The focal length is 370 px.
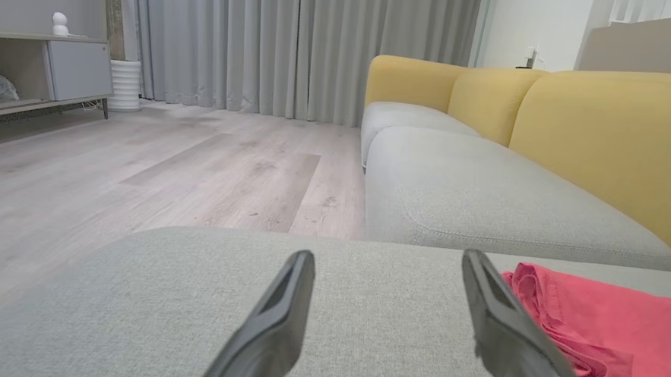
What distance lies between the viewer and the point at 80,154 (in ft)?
6.181

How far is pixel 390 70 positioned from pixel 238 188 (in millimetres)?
1578

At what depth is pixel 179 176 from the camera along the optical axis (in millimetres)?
1731

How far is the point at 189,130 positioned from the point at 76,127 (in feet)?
1.994

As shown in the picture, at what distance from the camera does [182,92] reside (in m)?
3.633

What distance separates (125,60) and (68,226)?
223.5 cm

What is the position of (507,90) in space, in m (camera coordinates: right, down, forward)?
(0.783, -0.451, 1.668)

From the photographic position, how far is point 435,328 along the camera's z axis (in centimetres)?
27.1

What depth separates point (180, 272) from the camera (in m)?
0.346

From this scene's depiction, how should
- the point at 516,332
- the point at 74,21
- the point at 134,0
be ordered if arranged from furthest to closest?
the point at 134,0
the point at 74,21
the point at 516,332

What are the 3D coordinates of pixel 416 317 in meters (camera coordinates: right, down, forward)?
(0.065, 0.104, 0.284)

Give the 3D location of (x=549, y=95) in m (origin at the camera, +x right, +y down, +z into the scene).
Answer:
(0.780, -0.344, 1.307)

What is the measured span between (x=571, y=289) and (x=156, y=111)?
3352 mm

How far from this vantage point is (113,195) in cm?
145.4

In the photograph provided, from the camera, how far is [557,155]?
1.165m

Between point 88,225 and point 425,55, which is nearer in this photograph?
point 88,225

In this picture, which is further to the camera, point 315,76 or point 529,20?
point 315,76

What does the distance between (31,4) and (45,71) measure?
0.560 metres

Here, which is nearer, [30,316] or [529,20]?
[30,316]

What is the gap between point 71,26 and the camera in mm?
2719

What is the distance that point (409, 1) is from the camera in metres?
3.341

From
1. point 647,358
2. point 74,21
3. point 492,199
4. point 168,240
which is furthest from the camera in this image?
point 74,21

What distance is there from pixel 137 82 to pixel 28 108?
1075mm
